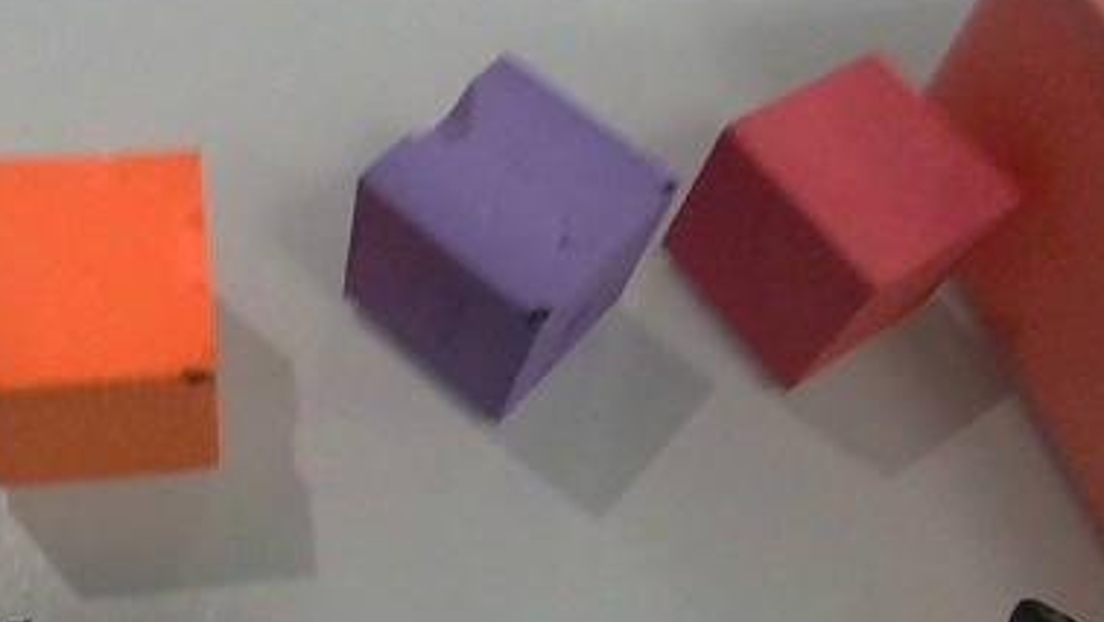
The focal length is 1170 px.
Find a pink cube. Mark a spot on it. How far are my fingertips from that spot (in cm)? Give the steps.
Where the fingertips would meet: pixel (489, 616), depth ≈ 10.2 cm
Pink cube: pixel (839, 200), depth ≈ 29.7 cm
Ahead = object depth − fingertip depth = 29.7 − 10.2 = 19.5 cm
Right of the fingertips ≈ 10.6 cm
Down from the fingertips ≈ -6.5 cm
Distance = √(ahead² + right² + down²) = √(19.5² + 10.6² + (-6.5)²) = 23.1 cm
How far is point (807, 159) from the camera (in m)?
0.301
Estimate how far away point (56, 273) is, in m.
0.260
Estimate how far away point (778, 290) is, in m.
0.318
